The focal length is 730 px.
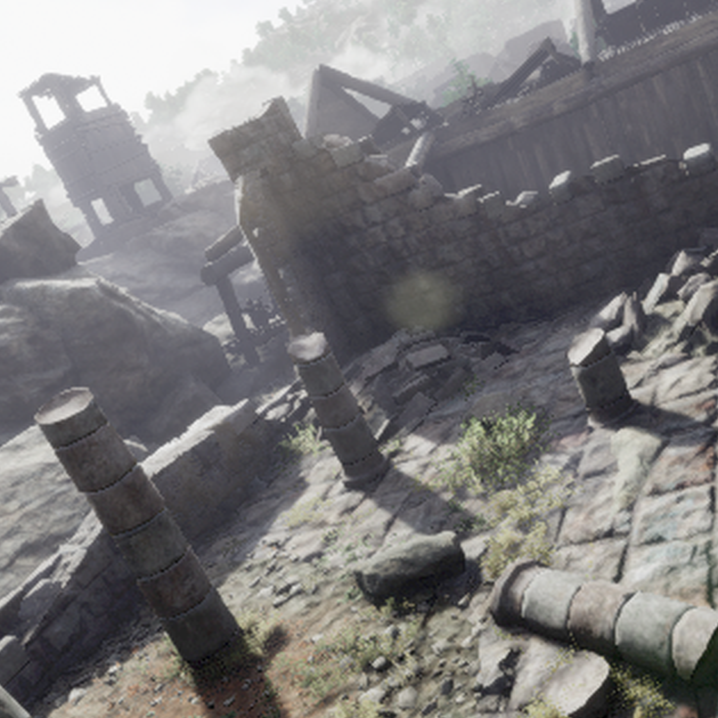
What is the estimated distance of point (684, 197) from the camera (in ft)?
40.0

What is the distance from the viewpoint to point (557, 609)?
5.89 meters

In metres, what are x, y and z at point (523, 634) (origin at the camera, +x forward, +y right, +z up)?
(6.30, 1.49, -2.46)

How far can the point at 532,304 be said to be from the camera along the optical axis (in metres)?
14.3

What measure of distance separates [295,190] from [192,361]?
7275 millimetres

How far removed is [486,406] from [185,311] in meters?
26.8

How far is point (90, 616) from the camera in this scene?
991cm

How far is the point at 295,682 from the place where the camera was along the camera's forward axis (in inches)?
283

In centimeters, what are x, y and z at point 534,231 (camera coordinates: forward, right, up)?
(1366, 343, 245)

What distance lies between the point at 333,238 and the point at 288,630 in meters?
9.13

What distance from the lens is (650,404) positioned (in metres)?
8.82

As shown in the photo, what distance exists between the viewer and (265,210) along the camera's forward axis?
14652mm

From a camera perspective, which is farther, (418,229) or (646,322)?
(418,229)

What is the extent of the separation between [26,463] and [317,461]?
5153mm

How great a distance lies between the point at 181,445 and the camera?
12.2 metres

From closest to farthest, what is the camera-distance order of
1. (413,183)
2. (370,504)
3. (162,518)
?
(162,518)
(370,504)
(413,183)

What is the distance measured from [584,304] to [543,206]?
6.66 feet

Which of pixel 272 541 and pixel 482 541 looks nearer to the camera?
pixel 482 541

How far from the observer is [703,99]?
16.7m

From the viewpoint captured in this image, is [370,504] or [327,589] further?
[370,504]

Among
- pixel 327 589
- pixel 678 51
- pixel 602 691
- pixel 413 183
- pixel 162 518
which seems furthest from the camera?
pixel 678 51

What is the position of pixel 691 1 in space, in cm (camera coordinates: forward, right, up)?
(2267, 1103, 1184)

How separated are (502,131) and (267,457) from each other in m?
11.1
